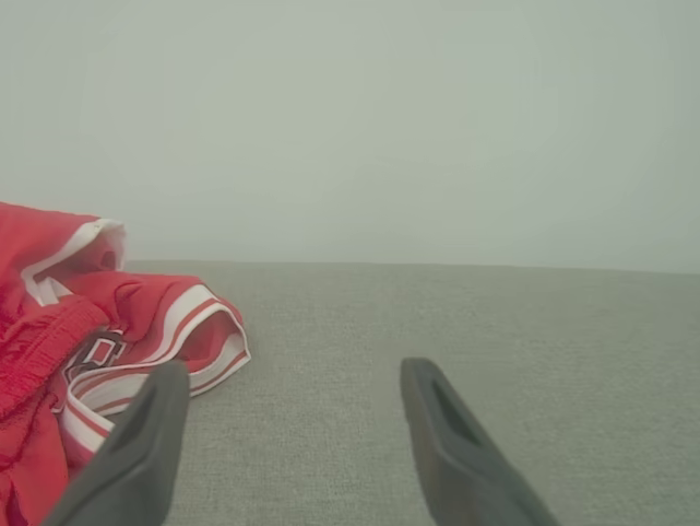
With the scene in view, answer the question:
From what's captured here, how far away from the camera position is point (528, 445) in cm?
29.7

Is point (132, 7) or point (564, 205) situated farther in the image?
point (564, 205)

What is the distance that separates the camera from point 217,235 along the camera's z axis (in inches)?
26.45

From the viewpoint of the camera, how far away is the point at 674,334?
0.43 m

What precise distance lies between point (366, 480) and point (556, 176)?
51.9cm

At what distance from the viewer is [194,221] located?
66.2 cm

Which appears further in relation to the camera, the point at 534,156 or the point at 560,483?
the point at 534,156

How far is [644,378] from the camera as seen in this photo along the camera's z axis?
0.37 metres

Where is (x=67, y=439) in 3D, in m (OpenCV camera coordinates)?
(-0.139, 0.086, 0.244)

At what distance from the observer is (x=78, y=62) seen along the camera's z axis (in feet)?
1.89

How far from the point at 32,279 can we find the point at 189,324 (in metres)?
0.08

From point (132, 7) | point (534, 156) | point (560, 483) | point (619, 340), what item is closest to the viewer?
point (560, 483)

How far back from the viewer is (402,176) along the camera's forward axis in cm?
66.1

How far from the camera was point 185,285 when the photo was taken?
0.29m

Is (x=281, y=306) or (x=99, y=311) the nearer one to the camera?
(x=99, y=311)

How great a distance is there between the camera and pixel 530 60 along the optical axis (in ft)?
2.03

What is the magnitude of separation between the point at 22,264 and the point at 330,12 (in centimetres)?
43.5

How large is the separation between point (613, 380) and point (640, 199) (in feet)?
1.34

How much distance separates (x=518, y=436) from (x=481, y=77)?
437mm

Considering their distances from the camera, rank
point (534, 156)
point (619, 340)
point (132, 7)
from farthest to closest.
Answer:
1. point (534, 156)
2. point (132, 7)
3. point (619, 340)

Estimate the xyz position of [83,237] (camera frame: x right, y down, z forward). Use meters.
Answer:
(-0.142, -0.014, 0.279)

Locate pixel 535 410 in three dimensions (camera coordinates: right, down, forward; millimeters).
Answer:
(112, 90, 325)

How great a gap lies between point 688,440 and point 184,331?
0.977ft
